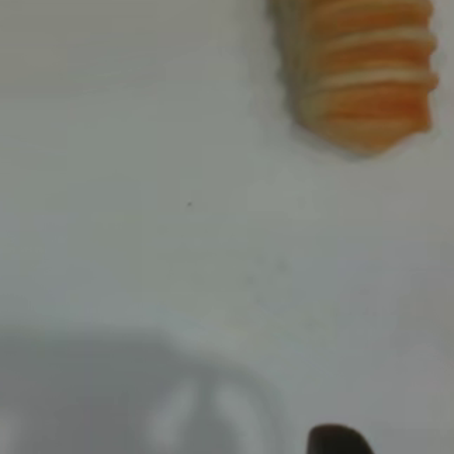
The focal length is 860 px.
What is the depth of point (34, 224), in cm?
37.7
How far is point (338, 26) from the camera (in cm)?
35.9
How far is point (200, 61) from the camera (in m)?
0.391
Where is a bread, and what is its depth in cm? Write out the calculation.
Position in the image: (354, 42)
Opposite edges: (278, 51), (435, 40)
Apparent span = √((435 - 278)² + (51 - 40)²) = 157 px
Real span ≈ 6.9 cm
Depth = focal length × real span / apparent span = 860 × 6.9 / 157 = 37.8 cm
